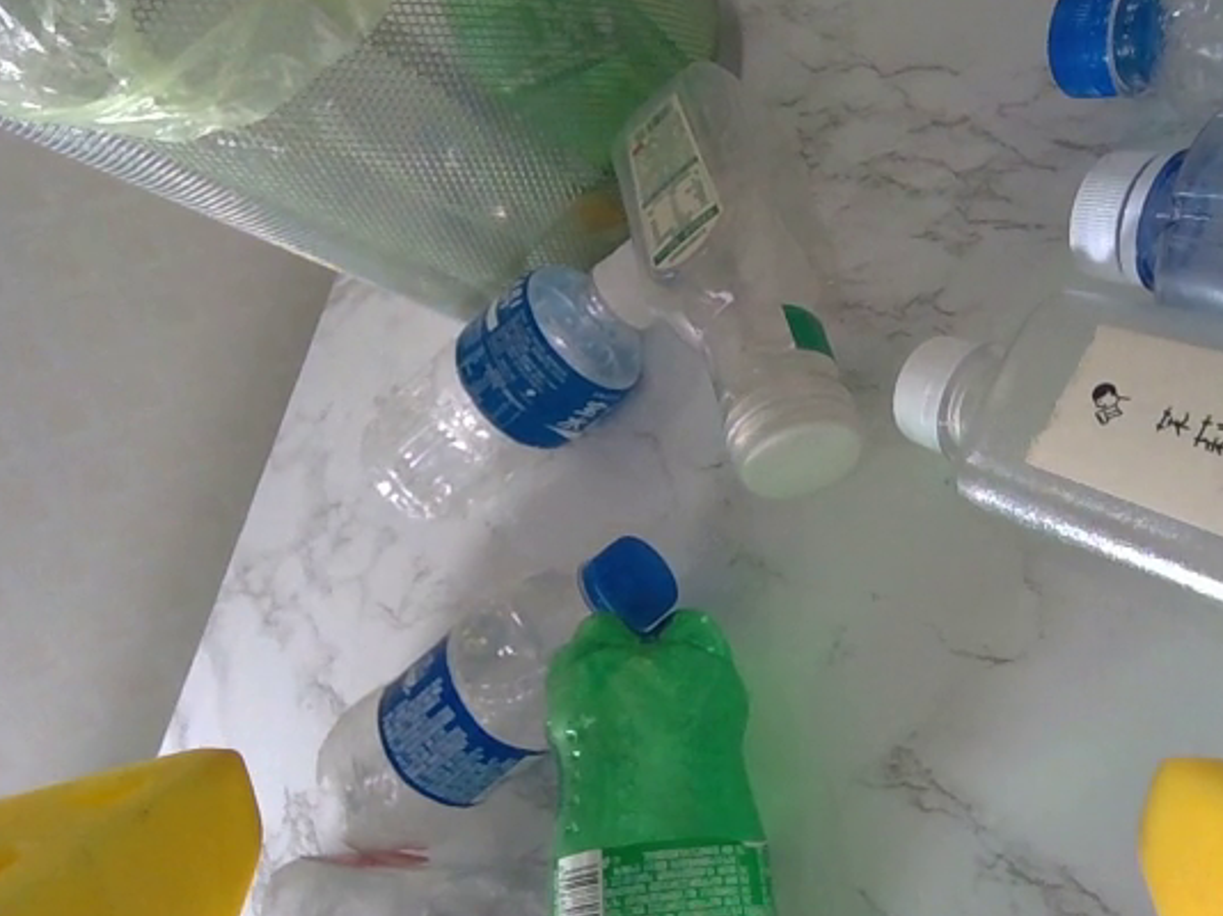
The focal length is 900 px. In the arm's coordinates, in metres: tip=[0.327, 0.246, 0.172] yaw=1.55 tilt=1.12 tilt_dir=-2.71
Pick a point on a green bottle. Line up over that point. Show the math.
Green bottle: pixel (660, 903)
Where the gripper would land: (1179, 883)
Error right in the image ≈ -0.105 m
Error up in the image ≈ -0.003 m
Image right, in the arm's axes = (cos(yaw), sin(yaw)) = (cos(1.55), sin(1.55)) = (0.021, 1.000)
Image up, in the arm's axes = (-sin(yaw), cos(yaw)) = (-1.000, 0.021)
Move = error right × image right + error up × image up = -0.105 × (0.021, 1.000) + (-0.003) × (-1.000, 0.021) = (0.001, -0.105) m
Target = tip + move = (0.327, 0.246) + (0.001, -0.105) = (0.328, 0.141) m
Length of the move = √(0.001² + (-0.105)²) = 0.105 m
Lined up already (within 0.02 m)? 0.105 ≥ 0.02, so no
